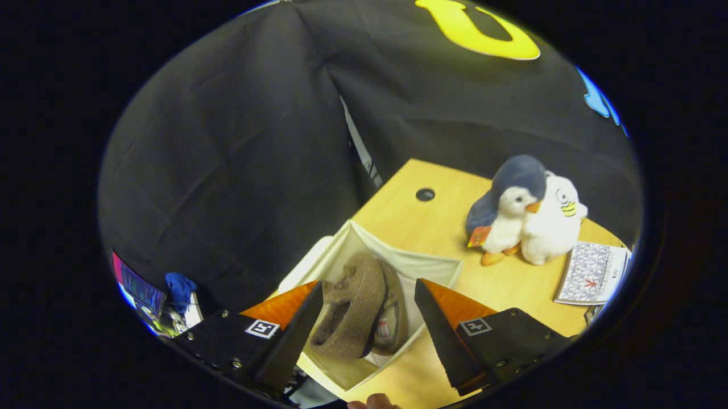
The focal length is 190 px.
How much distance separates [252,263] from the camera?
28.01 inches

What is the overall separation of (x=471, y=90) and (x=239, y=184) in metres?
0.843

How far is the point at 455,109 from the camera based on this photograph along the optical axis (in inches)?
17.65

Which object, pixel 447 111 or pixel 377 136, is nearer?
pixel 447 111

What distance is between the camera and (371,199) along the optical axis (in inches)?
23.11

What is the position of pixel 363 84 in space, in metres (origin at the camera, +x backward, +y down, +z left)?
(-0.578, -0.585, 0.026)

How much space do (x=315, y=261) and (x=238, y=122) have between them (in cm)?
60.1

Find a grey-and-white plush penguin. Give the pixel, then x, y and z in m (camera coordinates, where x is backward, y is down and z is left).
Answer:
(509, 212), at (-0.241, 0.001, -0.227)

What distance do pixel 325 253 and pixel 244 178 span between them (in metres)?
0.522

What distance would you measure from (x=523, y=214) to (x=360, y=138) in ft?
2.961

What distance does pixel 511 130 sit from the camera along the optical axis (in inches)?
14.56

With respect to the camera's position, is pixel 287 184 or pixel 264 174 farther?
pixel 287 184

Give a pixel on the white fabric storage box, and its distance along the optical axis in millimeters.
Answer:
[432, 264], 233 millimeters

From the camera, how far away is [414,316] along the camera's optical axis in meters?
0.292

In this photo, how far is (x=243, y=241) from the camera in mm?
648

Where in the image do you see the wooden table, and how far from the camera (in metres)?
[410, 219], 0.487 metres

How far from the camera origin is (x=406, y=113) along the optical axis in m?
0.587

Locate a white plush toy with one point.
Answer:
(555, 221)

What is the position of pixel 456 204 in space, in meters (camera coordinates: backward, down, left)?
(-0.470, -0.023, -0.238)

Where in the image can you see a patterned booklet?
(592, 273)

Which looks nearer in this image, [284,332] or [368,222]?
[284,332]

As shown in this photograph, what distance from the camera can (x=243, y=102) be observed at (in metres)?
0.422
